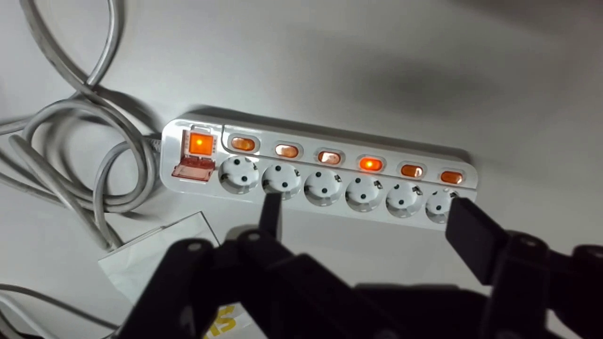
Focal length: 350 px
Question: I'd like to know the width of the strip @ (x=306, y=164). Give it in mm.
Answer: Maybe 90 millimetres.

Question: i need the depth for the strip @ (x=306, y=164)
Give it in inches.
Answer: Its depth is about 13.2 inches.

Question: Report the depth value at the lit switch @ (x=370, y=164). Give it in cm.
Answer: Looks like 34.1 centimetres.

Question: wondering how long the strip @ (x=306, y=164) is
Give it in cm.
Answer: Looks like 31.3 centimetres.

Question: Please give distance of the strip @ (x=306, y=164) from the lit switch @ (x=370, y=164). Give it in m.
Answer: roughly 0.063 metres

